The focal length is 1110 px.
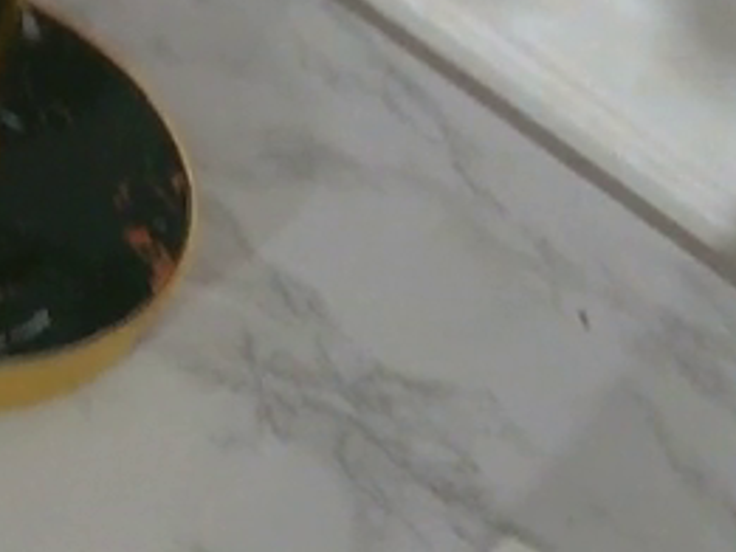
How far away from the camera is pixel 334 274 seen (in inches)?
15.16

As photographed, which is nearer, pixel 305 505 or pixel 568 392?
pixel 305 505

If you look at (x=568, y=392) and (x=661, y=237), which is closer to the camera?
(x=568, y=392)

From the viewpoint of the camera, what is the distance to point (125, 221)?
12.76 inches

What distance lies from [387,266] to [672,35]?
17.7 cm

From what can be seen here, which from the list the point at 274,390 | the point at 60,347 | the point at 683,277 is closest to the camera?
the point at 60,347

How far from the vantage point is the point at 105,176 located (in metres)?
0.33

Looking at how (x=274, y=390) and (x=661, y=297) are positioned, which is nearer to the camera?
(x=274, y=390)

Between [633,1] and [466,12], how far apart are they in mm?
75

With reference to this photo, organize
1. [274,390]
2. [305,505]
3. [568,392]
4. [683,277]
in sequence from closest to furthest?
[305,505] < [274,390] < [568,392] < [683,277]

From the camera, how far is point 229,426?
1.056 ft

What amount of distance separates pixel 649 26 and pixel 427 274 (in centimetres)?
16.3

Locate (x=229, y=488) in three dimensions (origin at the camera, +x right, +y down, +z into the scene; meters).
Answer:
(-0.038, 0.060, 0.308)

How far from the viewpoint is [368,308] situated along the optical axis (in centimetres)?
38.3

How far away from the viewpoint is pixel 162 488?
29.8cm

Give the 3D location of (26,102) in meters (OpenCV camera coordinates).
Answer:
(-0.101, -0.051, 0.335)

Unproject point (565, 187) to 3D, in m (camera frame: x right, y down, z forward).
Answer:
(0.089, -0.039, 0.495)

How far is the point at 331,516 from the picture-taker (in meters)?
0.32

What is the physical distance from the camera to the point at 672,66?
487 mm

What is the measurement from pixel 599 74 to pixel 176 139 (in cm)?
22.5

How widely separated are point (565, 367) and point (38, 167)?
0.671 ft

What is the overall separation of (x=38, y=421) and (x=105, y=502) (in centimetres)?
2.8

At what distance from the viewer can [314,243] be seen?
1.282ft
